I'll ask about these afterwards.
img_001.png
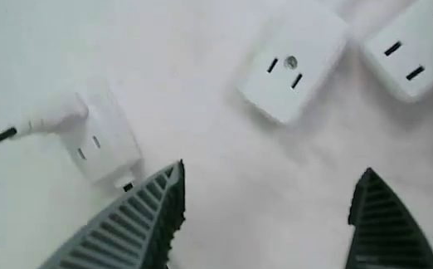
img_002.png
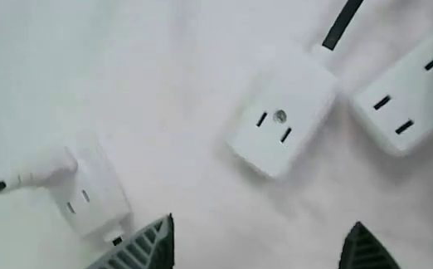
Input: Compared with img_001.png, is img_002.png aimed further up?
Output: yes
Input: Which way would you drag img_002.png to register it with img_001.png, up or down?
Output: up
